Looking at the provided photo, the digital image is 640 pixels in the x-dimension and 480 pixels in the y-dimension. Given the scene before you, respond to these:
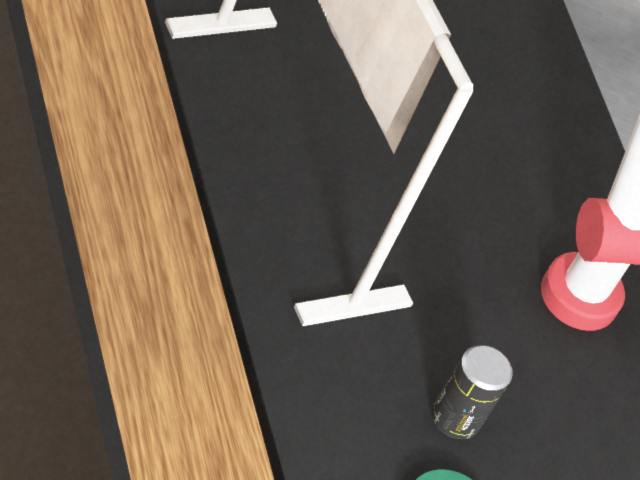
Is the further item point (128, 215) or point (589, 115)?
point (128, 215)

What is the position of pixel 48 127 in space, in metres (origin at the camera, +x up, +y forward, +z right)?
(0.134, 2.617, -0.324)

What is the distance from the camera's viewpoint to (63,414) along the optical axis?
252.6 cm

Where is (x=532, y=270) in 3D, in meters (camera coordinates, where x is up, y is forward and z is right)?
(-0.041, 2.968, 0.288)

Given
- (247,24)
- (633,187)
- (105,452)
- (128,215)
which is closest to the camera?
(105,452)

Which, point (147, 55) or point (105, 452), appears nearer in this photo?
point (105, 452)

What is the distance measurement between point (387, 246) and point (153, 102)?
1551 millimetres

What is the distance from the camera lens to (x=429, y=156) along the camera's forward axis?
8.501ft

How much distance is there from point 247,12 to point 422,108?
0.28m

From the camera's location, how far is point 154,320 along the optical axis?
3888 mm

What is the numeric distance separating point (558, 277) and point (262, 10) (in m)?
0.57

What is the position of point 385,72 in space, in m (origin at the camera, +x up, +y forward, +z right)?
(0.202, 2.644, 0.079)

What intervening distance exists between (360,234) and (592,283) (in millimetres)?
313

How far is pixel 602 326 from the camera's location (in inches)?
115.40

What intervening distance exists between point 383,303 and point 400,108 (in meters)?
0.29

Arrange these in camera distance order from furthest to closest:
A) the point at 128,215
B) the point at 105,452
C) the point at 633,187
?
1. the point at 128,215
2. the point at 633,187
3. the point at 105,452

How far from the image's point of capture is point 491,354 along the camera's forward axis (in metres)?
2.70

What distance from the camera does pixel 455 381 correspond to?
2.70m

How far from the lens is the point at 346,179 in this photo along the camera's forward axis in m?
2.97

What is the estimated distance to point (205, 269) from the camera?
399.0cm

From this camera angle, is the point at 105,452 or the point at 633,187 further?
the point at 633,187

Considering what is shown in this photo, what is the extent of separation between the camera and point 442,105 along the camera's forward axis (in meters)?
3.11

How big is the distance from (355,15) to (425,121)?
1.367 ft
